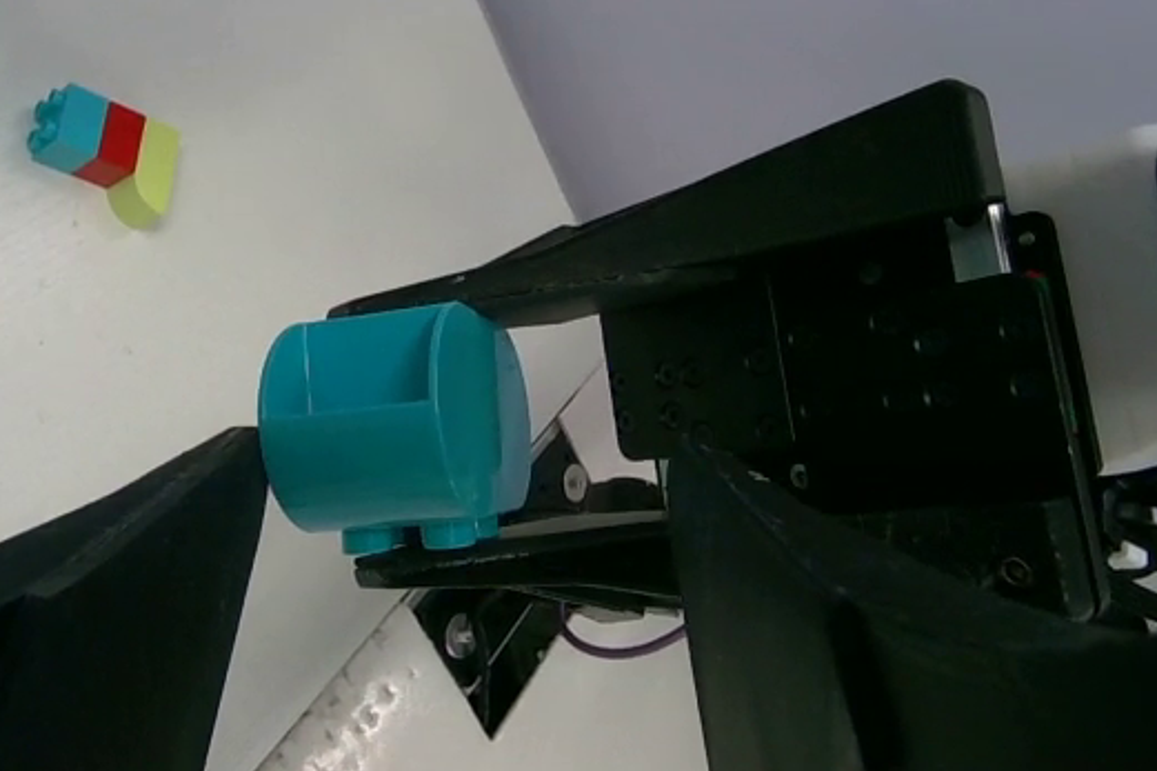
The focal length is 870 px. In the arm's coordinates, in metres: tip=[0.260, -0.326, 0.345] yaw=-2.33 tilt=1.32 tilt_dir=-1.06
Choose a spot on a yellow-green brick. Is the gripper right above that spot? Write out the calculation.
Yellow-green brick: at (138, 201)
Going straight down, the gripper lands at: (461, 447)
Offset right in the image ~ 0.068 m (as if seen from straight overhead; perspective puts the point's pixel left of the landing spot)
Offset up in the image ~ 0.165 m
Image right, in the arm's axes = (cos(yaw), sin(yaw)) = (cos(-2.33), sin(-2.33)) = (-0.688, -0.725)
Image up, in the arm's axes = (-sin(yaw), cos(yaw)) = (0.725, -0.688)
Move = offset right * image right + offset up * image up = 0.068 * (-0.688, -0.725) + 0.165 * (0.725, -0.688) = (0.073, -0.163) m
Target = tip + move = (0.260, -0.326) + (0.073, -0.163) = (0.333, -0.489) m
Distance to move = sqrt(0.073**2 + (-0.163)**2) = 0.179 m
Lined up (within 0.02 m)? 0.179 >= 0.02, so no
